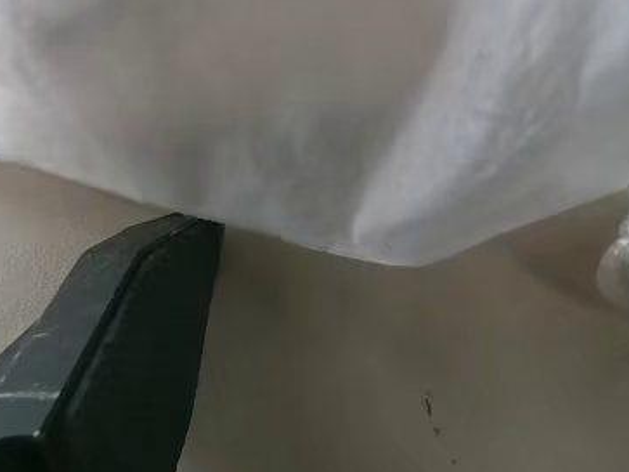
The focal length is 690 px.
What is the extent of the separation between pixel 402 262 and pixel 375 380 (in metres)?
0.018

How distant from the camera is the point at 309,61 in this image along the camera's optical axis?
78 mm

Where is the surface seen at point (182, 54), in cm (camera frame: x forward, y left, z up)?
(7.9, 1.5, 2.1)

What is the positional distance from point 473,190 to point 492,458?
3.9 cm

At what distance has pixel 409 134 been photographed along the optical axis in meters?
0.078

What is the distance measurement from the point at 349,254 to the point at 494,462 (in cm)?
3.5

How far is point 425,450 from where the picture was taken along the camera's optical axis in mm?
94

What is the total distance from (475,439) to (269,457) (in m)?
0.028

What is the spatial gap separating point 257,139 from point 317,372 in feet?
0.107

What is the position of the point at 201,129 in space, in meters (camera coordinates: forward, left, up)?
(0.084, 0.013, 0.013)

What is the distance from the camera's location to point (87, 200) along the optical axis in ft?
0.299

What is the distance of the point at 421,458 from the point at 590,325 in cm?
3.1

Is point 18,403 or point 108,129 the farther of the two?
point 108,129

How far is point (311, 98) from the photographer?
0.080 m

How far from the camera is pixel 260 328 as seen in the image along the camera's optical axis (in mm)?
93

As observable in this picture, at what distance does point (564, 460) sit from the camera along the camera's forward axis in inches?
3.64

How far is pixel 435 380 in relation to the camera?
0.096m

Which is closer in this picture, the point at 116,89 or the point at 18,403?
the point at 18,403

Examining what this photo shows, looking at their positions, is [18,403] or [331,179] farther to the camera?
[331,179]

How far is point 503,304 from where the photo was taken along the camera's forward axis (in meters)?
0.096

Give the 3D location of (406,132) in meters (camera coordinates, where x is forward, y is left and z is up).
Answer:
(0.078, -0.011, 0.012)
